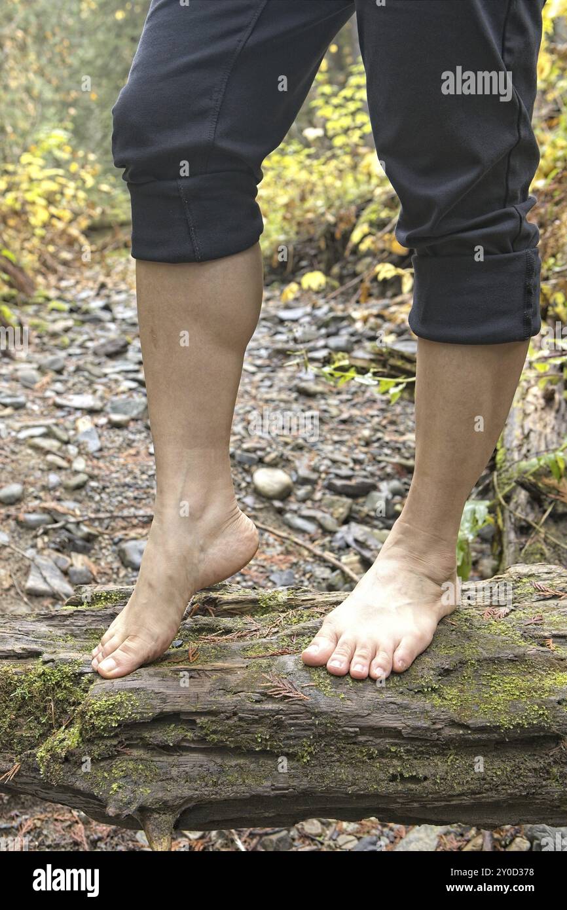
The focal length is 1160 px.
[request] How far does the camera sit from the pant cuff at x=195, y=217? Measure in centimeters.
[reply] 115.8 cm
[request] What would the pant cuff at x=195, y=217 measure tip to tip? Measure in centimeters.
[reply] 12.8 cm
